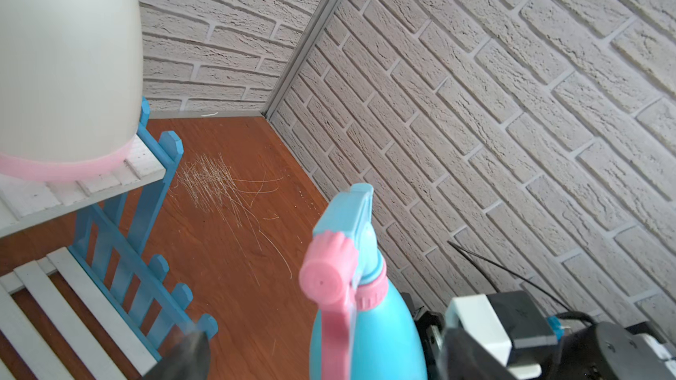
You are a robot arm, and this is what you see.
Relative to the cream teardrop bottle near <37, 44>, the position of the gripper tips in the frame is lower.
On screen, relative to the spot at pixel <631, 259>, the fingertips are lower.
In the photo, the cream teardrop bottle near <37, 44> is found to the left of the gripper.
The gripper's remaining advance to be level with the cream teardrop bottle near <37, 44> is 6 centimeters.
